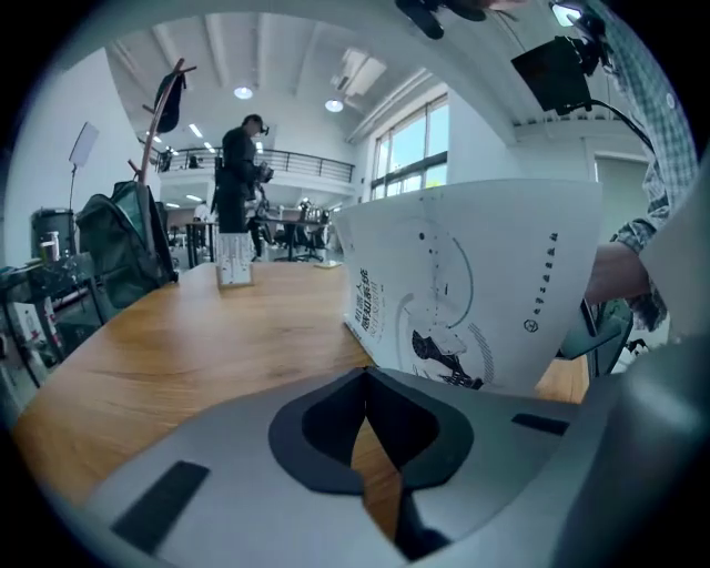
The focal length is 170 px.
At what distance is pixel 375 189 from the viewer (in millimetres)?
4873

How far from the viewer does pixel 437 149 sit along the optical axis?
279.6cm

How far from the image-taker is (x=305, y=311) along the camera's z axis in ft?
1.045

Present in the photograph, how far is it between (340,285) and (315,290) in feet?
0.282

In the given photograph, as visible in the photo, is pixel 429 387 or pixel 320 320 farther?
pixel 320 320

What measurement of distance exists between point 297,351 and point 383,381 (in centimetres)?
15.7

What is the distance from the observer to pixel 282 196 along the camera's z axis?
492.2 cm

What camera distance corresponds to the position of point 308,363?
7.33 inches

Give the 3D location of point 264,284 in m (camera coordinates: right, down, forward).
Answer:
(-0.278, -0.002, 0.441)

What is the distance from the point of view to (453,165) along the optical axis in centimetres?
243.0

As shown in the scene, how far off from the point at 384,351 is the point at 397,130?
18.956 feet

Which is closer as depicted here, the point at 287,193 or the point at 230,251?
the point at 230,251

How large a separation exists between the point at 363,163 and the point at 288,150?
247.8 centimetres

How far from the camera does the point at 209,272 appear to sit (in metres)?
0.480

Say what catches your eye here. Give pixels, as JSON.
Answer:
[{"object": "person", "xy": [240, 166]}]

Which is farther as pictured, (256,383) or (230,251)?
(230,251)

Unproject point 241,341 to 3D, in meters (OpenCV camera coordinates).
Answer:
(-0.169, 0.078, 0.200)

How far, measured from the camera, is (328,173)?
5102mm
